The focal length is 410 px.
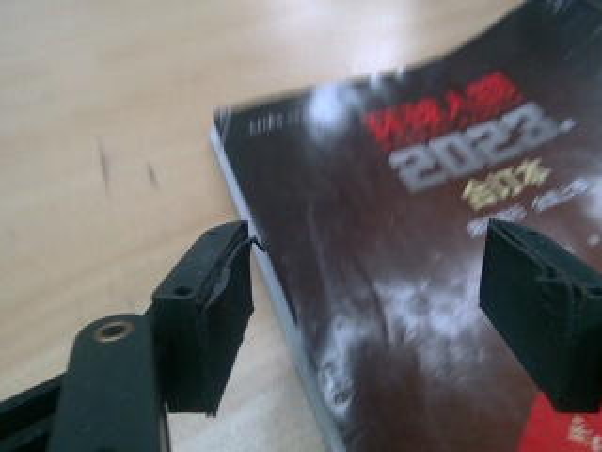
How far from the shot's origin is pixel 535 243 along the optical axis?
3.21 inches

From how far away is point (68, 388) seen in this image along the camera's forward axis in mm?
55

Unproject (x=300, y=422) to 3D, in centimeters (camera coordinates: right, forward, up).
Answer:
(0.0, 13.5, -6.5)

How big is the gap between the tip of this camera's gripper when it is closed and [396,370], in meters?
0.050

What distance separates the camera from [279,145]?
19.9 cm

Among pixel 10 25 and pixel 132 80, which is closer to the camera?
pixel 132 80

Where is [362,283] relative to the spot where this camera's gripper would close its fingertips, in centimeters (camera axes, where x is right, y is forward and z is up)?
(0.7, 4.2, -1.4)

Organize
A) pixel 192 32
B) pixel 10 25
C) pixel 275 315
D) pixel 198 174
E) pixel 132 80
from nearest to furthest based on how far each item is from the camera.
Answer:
pixel 275 315 → pixel 198 174 → pixel 132 80 → pixel 192 32 → pixel 10 25

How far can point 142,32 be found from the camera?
0.899 ft

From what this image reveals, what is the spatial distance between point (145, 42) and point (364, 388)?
24.8 cm

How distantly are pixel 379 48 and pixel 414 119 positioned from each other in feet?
0.227

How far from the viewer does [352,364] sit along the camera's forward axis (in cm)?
13.9

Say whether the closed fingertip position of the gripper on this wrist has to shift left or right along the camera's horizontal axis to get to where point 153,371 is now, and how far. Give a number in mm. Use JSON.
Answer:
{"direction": "left", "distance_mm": 36}

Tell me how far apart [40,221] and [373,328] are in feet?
0.507

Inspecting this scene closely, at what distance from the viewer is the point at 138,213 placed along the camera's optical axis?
0.187 metres

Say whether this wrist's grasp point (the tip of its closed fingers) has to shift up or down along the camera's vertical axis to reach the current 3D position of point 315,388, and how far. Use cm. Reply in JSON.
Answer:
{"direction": "down", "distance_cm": 4.8}

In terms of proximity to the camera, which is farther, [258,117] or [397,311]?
[258,117]

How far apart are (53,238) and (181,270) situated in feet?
0.442

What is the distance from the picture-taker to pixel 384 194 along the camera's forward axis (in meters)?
0.177

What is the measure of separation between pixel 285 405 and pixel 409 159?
0.388 ft

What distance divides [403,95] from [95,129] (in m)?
0.165

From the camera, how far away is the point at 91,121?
8.89 inches

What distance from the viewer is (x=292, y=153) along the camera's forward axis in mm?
195

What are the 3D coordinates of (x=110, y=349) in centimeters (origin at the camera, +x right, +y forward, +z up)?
(-2.9, 6.3, -1.9)

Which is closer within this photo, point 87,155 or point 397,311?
point 397,311

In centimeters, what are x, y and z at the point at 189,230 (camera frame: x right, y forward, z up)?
(-4.8, 18.0, -0.2)

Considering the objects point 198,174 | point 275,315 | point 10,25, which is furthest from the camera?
point 10,25
